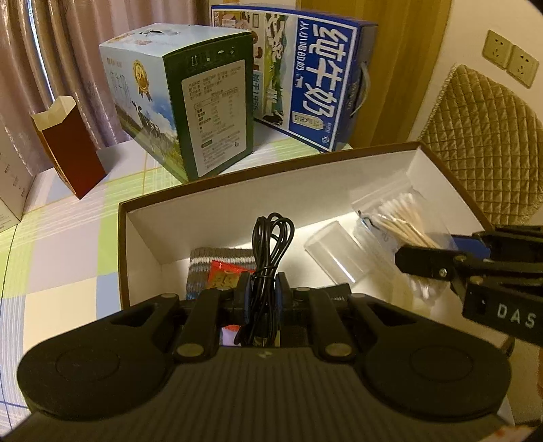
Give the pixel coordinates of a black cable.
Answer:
[271,245]

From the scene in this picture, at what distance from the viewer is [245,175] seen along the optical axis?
22.1 cm

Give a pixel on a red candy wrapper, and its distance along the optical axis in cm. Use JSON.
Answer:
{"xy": [224, 276], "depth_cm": 24.4}

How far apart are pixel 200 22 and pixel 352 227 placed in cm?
115.9

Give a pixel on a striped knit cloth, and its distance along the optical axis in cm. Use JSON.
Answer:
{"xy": [220, 258], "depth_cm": 27.0}

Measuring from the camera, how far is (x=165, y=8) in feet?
2.60

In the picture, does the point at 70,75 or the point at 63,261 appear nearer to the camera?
the point at 63,261

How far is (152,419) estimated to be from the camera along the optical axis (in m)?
0.03

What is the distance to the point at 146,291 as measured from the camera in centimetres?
19.8

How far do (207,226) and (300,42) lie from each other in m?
0.29

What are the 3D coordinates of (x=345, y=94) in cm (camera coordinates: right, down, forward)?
(11.5, -17.5, 32.2)

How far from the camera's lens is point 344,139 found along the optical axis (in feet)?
1.36

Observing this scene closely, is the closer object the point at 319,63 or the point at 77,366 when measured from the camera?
the point at 77,366

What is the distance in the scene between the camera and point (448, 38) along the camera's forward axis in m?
0.46

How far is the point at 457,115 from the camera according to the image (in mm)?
508

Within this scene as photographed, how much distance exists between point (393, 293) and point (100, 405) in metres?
0.30

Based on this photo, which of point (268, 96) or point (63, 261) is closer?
point (63, 261)

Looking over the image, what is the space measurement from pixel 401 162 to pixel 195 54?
0.900 feet

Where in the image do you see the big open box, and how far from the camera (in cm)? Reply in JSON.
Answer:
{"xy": [163, 210], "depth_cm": 21.6}

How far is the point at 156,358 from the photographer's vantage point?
53 millimetres

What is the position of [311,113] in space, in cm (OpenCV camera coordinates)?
(7.5, -16.6, 38.2)
